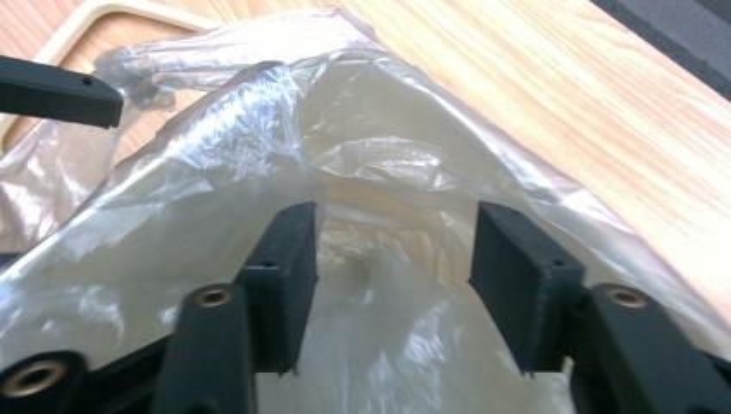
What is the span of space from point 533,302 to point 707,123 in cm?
34.1

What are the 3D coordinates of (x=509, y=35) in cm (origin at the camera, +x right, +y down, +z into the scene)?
(12.3, -14.5, 31.5)

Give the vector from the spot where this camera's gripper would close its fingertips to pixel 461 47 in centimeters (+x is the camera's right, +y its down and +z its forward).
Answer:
(7.1, -13.7, 19.5)

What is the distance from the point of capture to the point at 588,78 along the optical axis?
30.5cm

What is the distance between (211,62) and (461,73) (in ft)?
0.694

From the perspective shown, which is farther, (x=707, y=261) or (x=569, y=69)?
(x=569, y=69)

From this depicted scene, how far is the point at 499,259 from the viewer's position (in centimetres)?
8.5

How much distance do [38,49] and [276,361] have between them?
1.130 ft

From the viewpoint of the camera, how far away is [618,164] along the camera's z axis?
27.9 centimetres

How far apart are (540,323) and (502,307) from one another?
0.013 metres

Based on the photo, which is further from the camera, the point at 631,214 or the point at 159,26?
the point at 159,26

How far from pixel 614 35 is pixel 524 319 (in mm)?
354

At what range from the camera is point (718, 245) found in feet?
0.856

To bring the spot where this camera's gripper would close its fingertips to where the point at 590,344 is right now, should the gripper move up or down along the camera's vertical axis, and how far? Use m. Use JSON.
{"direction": "down", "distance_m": 0.017}

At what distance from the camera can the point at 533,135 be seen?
0.926 feet

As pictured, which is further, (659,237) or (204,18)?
(204,18)

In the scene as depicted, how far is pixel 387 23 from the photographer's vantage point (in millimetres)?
311

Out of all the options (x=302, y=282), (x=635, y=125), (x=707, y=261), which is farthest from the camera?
(x=635, y=125)

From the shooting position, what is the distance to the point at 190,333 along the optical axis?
0.180 ft

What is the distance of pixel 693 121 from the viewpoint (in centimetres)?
29.6

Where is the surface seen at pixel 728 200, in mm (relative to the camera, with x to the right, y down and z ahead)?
(267, -4, 274)

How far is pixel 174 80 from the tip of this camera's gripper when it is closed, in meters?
0.106

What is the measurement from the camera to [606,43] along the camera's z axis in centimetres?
31.9

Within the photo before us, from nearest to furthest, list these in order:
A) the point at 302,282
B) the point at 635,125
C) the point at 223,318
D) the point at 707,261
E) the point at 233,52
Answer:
the point at 223,318 → the point at 302,282 → the point at 233,52 → the point at 707,261 → the point at 635,125

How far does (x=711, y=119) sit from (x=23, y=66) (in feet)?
1.409

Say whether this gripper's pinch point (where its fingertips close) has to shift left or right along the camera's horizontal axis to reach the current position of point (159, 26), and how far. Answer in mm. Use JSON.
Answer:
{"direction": "left", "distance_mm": 172}

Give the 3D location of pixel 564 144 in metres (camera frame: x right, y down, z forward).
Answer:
(0.151, -0.047, 0.281)
